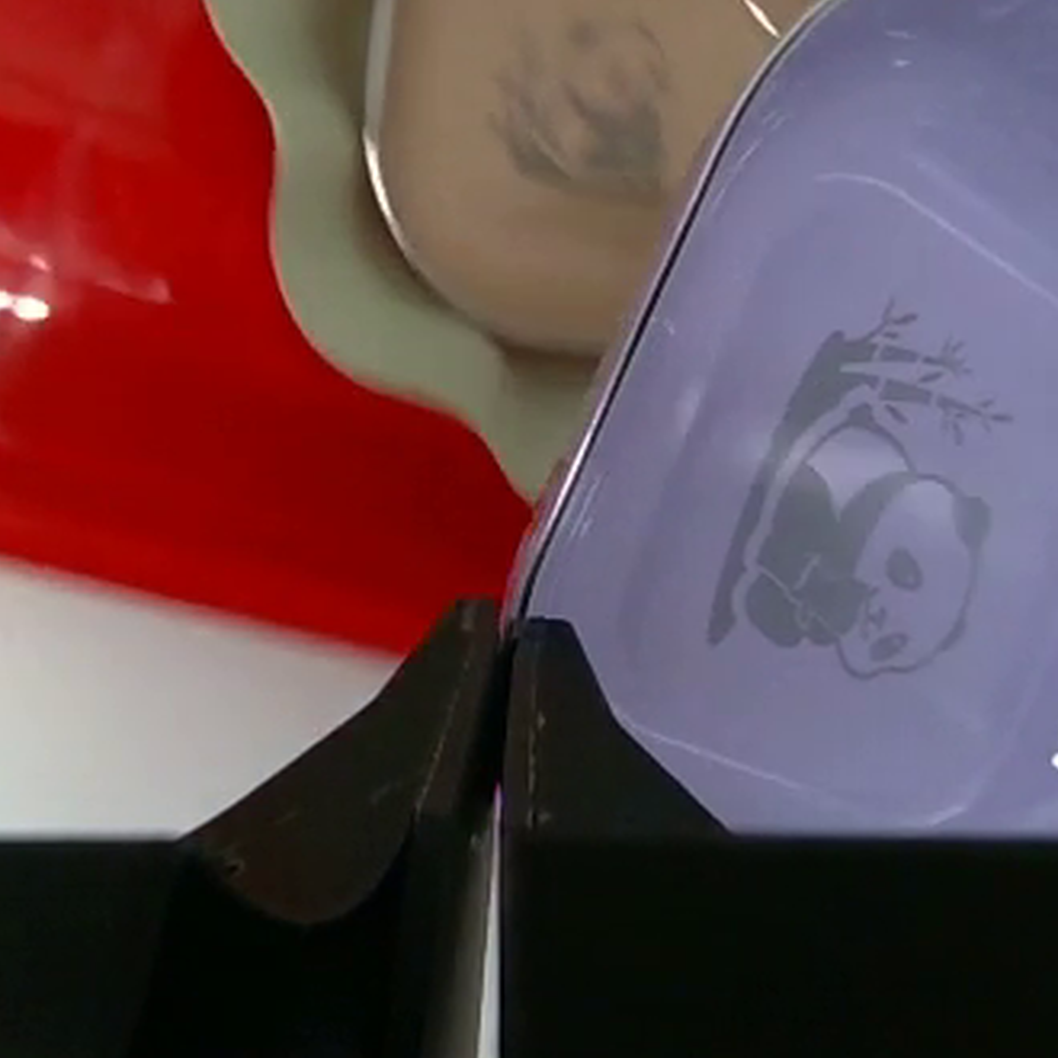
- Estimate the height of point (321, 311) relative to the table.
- approximately 6.1 cm
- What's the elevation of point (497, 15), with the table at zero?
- approximately 1.8 cm
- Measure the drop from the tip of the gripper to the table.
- approximately 20.5 cm
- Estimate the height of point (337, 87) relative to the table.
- approximately 5.3 cm
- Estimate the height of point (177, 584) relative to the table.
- approximately 7.4 cm
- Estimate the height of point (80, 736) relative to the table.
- approximately 0.0 cm
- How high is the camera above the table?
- approximately 34.3 cm
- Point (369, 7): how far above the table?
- approximately 4.7 cm
